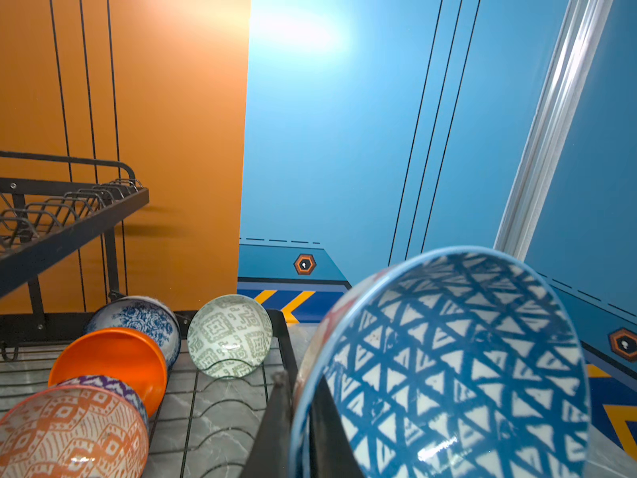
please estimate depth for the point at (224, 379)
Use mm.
Approximately 367 millimetres.
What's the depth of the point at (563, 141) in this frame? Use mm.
554 millimetres or so.
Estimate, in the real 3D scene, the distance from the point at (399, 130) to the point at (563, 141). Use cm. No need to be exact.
It's about 33 centimetres.
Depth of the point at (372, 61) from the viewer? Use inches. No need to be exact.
The point at (372, 61) sits about 19 inches away.
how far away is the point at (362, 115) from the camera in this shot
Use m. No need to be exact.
The depth is 0.50 metres.
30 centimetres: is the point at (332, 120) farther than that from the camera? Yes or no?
Yes.
